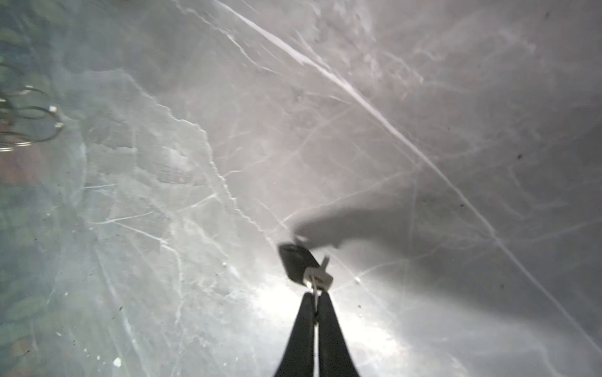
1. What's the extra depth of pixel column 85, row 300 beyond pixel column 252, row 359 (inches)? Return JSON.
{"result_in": 3.4}
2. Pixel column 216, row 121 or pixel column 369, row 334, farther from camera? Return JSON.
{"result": "pixel column 216, row 121"}
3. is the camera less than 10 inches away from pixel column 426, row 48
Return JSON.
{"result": true}
